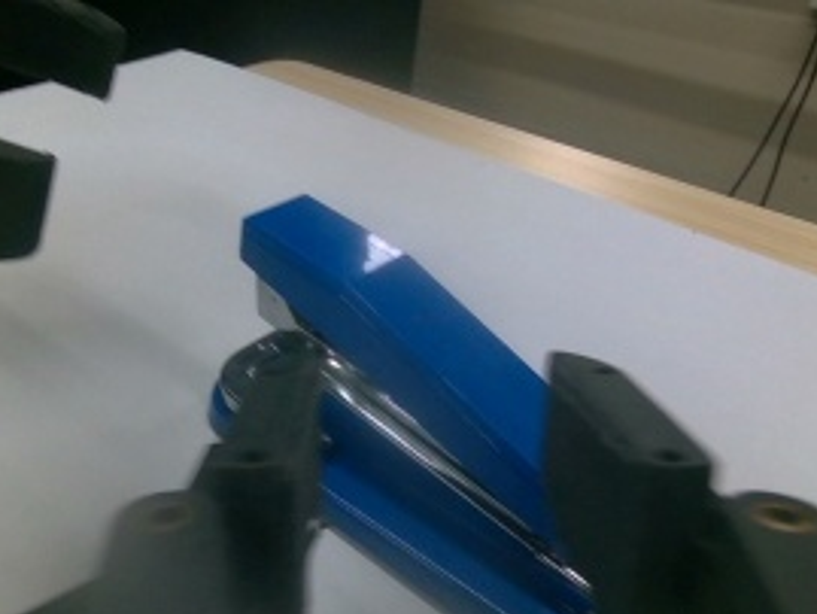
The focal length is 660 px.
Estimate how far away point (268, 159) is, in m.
0.35
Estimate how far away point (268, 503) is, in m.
0.07
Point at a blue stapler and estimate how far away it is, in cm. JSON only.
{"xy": [432, 396], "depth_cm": 14.6}
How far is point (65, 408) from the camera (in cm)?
20.1
